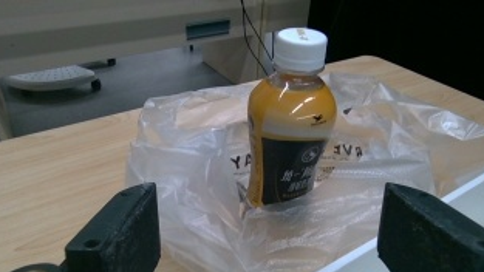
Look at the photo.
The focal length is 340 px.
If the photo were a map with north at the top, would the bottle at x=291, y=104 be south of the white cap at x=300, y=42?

yes

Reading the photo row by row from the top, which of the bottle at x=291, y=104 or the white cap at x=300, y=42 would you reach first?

the white cap

